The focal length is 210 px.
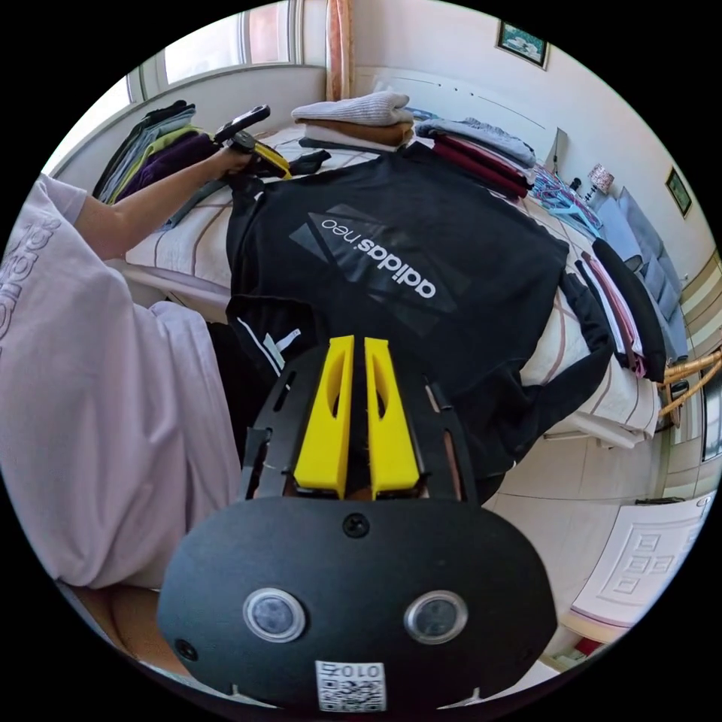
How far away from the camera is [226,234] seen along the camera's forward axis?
29.1cm

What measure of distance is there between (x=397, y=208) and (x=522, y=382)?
0.364m

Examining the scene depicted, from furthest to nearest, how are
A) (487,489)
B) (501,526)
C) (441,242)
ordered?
(441,242) → (487,489) → (501,526)

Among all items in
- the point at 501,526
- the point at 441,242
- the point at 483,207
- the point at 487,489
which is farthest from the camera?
the point at 483,207

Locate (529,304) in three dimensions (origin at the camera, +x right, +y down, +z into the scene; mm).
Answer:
(259, -97, 254)

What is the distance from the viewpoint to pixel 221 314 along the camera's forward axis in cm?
42.5

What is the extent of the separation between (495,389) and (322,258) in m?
0.301

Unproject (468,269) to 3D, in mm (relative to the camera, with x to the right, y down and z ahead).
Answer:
(160, -145, 268)

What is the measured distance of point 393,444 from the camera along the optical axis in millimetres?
69

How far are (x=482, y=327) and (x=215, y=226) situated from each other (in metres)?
0.514

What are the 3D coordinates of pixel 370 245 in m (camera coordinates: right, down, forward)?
(0.015, -0.178, 0.277)

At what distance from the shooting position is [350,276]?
0.901ft

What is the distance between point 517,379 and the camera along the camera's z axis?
0.258m

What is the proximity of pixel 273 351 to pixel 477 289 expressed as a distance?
0.284 m

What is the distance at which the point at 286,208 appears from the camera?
29.9 centimetres

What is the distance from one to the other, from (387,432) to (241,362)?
9.04 inches

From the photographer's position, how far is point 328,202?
308 millimetres

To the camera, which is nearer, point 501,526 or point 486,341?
point 501,526

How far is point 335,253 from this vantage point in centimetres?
27.8

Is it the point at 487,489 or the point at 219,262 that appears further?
the point at 219,262

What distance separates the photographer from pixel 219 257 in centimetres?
30.7

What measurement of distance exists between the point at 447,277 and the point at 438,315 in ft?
0.203

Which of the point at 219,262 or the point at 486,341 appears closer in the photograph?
the point at 486,341
